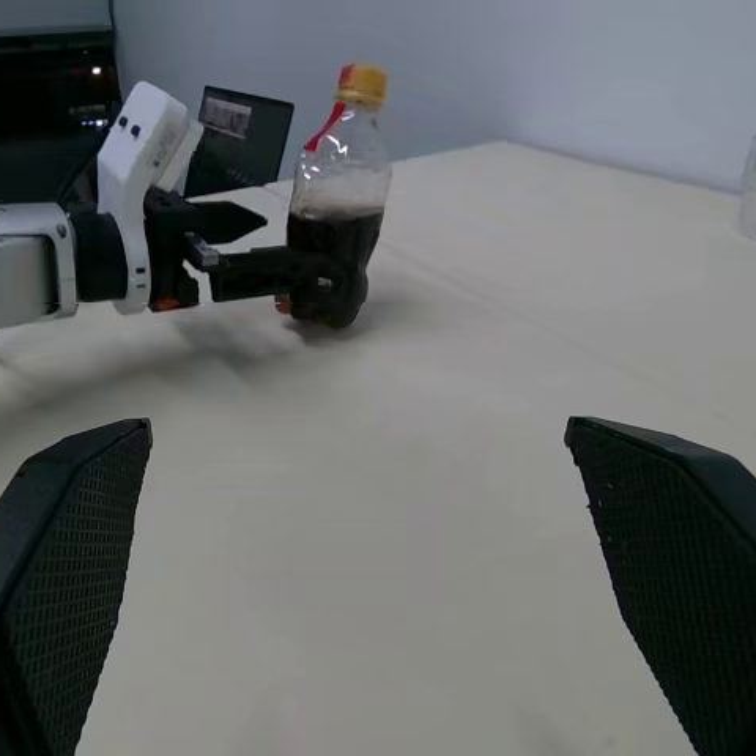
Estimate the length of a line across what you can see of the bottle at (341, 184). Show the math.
True size ≈ 15.5 cm
Opposite edges: (314, 320), (365, 66)
Size in pixels = √((365 − 314)² + (320 − 66)²) = 259 px
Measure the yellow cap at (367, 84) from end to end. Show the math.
True size ≈ 2.7 cm
Opposite edges: (340, 80), (385, 87)
Size in pixels = √((385 − 340)² + (87 − 80)²) = 46 px
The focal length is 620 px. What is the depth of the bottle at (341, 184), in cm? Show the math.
Distance = focal length × true size ÷ size in pixels = 620 × 15.5 ÷ 259 = 37.1 cm
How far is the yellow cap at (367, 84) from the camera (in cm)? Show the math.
Distance = focal length × true size ÷ size in pixels = 620 × 2.7 ÷ 46 = 36.4 cm
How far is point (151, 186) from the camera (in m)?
0.34
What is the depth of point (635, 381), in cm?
35.7
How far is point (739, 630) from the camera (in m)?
0.07
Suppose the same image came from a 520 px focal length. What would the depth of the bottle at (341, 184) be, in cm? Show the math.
Distance = focal length × true size ÷ size in pixels = 520 × 15.5 ÷ 259 = 31.1 cm
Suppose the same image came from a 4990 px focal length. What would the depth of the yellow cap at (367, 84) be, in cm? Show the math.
Distance = focal length × true size ÷ size in pixels = 4990 × 2.7 ÷ 46 = 292.9 cm
